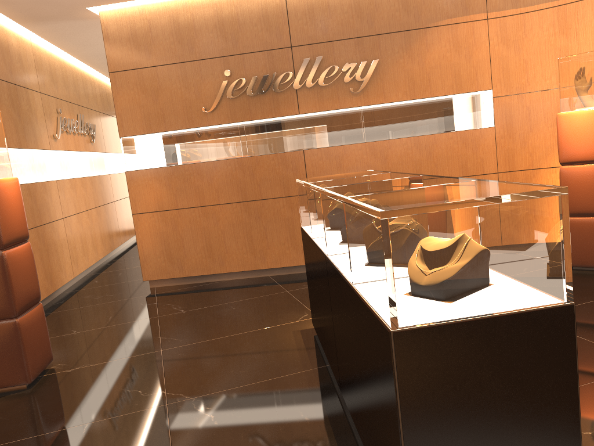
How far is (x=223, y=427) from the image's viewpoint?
2.81 metres

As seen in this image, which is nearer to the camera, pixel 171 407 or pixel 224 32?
pixel 171 407

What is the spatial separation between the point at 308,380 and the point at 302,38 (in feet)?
12.9

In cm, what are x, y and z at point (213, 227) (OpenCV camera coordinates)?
(-100, 6, 614)

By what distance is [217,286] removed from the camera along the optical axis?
6009 millimetres

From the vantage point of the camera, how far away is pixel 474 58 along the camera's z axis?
18.5 ft

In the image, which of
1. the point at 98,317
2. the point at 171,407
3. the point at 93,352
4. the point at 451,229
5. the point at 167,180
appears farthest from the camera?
the point at 167,180

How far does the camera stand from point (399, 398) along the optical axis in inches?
63.7

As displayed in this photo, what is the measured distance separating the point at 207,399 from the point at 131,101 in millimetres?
4019

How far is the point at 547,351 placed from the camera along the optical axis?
165cm

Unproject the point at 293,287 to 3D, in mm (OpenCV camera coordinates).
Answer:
(-41, 698, 5550)

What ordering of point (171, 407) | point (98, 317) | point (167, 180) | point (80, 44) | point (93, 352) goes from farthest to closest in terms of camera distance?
point (80, 44) → point (167, 180) → point (98, 317) → point (93, 352) → point (171, 407)

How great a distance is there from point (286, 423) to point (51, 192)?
5202mm

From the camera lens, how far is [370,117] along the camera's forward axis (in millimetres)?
5806

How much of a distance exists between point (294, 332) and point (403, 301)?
2.68m

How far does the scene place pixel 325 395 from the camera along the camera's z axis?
3.04m

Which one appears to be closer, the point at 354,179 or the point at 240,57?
the point at 354,179

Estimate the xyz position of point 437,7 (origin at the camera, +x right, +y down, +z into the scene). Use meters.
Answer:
(1.52, -2.33, 5.58)

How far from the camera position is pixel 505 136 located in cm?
571

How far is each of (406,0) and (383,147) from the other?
1.59 m

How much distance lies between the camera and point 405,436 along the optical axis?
5.36 ft

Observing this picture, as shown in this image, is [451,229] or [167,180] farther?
[167,180]

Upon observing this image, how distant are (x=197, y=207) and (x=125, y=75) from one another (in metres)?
1.73
